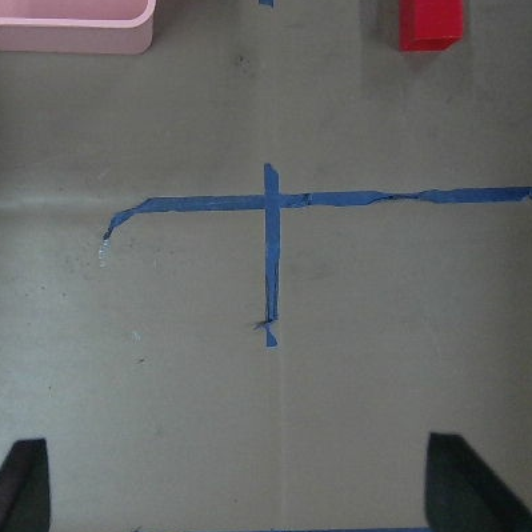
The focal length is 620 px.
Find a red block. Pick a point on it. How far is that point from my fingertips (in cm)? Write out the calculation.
Where the fingertips would meet: pixel (233, 449), depth ≈ 16.0 cm
Red block: pixel (432, 0), depth ≈ 39.0 cm
Ahead = object depth − fingertip depth = 39.0 − 16.0 = 23.0 cm
Right of the fingertips ≈ 14.2 cm
Down from the fingertips ≈ -20.0 cm
Distance = √(ahead² + right² + down²) = √(23.0² + 14.2² + (-20.0)²) = 33.6 cm
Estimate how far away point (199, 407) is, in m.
0.440
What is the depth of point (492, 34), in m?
0.424
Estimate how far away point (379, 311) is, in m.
0.435
